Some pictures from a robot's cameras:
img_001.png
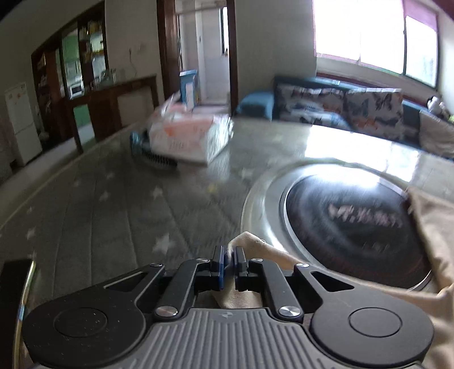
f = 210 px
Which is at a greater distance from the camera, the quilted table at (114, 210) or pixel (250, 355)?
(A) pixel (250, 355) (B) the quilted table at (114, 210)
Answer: (B) the quilted table at (114, 210)
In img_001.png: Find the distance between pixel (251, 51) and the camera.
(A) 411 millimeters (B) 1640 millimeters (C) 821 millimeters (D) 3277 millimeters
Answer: (B) 1640 millimeters
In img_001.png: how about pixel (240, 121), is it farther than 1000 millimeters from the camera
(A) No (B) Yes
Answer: (A) No
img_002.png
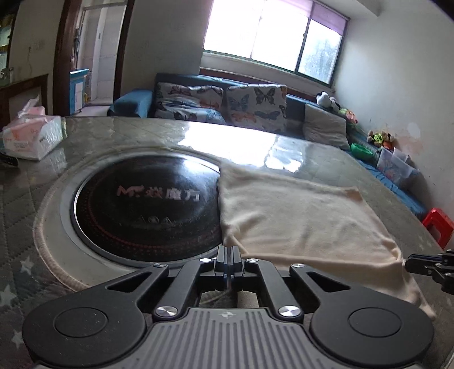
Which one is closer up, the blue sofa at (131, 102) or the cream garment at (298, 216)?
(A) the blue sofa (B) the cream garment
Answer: (B) the cream garment
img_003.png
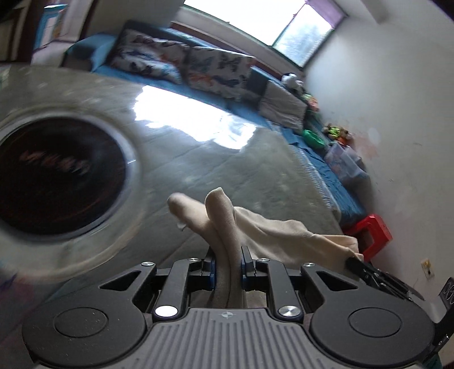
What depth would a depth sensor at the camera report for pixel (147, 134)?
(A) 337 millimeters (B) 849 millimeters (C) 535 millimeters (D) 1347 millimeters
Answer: (A) 337 millimeters
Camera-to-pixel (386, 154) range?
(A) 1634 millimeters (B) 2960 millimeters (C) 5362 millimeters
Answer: (A) 1634 millimeters
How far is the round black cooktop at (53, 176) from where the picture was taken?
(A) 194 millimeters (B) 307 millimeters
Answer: (A) 194 millimeters
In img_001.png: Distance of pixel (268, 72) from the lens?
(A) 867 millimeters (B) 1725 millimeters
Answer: (B) 1725 millimeters
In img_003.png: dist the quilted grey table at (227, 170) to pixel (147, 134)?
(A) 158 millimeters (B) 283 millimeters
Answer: (A) 158 millimeters
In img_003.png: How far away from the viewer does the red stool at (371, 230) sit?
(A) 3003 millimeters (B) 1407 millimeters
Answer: (B) 1407 millimeters
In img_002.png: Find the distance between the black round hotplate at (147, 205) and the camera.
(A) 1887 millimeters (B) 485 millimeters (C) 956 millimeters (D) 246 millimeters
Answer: (D) 246 millimeters
